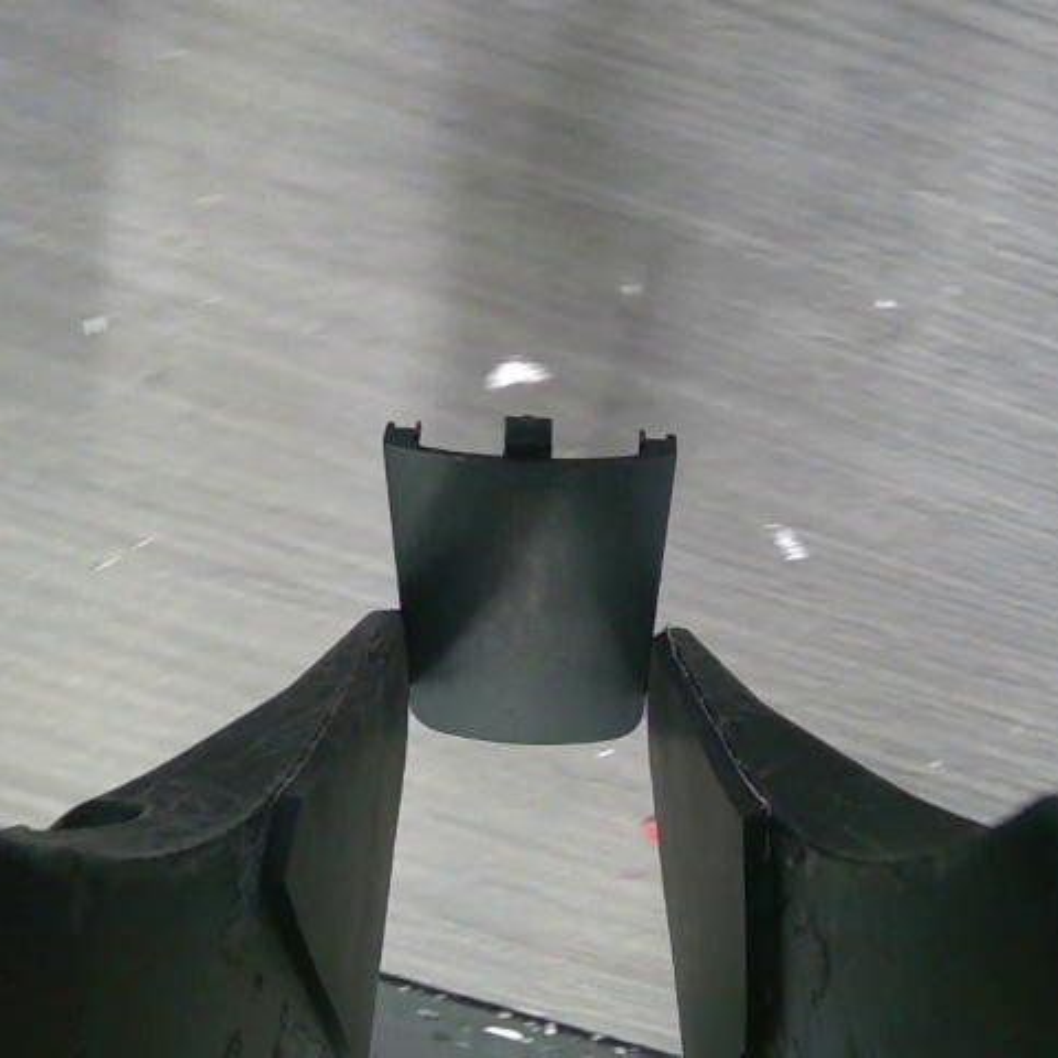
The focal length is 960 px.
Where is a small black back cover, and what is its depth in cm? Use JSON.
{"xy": [527, 530], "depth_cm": 13.0}
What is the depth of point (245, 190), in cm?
17.0
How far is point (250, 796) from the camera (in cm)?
7.7
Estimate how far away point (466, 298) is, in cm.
17.6
